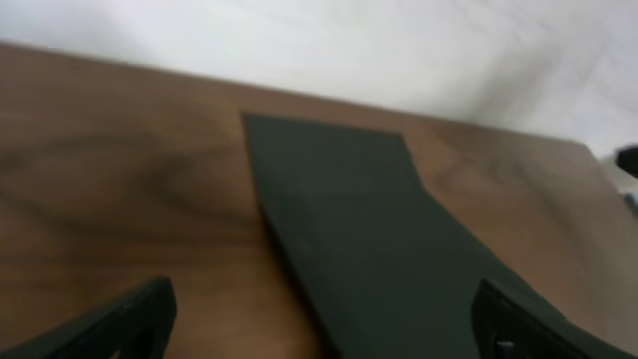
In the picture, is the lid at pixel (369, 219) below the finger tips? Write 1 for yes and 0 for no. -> 0
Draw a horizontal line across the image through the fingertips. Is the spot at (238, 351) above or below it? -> below
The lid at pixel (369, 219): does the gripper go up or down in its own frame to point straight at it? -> down
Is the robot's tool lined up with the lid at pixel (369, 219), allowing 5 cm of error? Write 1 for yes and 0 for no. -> 0
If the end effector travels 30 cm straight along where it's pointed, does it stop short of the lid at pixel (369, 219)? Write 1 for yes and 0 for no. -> 0
